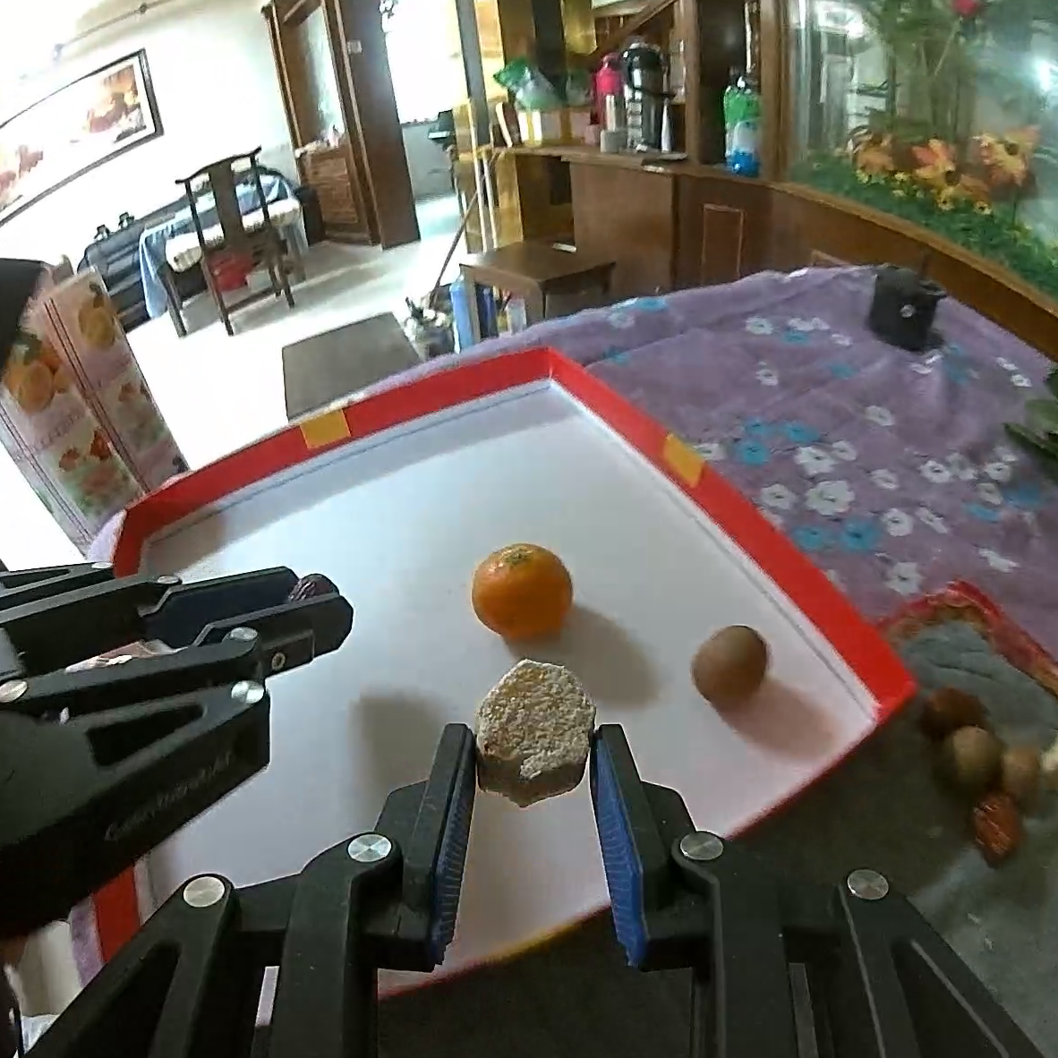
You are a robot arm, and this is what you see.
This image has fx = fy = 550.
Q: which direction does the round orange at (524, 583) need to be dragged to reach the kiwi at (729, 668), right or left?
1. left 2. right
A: 2.
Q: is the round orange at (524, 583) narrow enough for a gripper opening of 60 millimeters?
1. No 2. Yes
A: 2.
